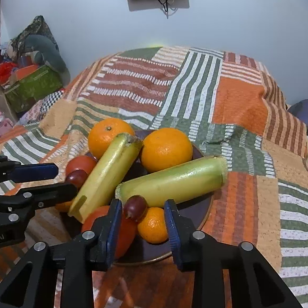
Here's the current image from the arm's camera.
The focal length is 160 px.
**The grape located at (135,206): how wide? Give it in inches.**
Somewhere near 0.7 inches.

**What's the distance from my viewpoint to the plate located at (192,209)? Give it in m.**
0.156 meters or so.

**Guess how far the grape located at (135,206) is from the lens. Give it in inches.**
Roughly 5.2 inches from the viewpoint.

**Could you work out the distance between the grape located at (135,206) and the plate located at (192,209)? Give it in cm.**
The distance is about 6.3 centimeters.

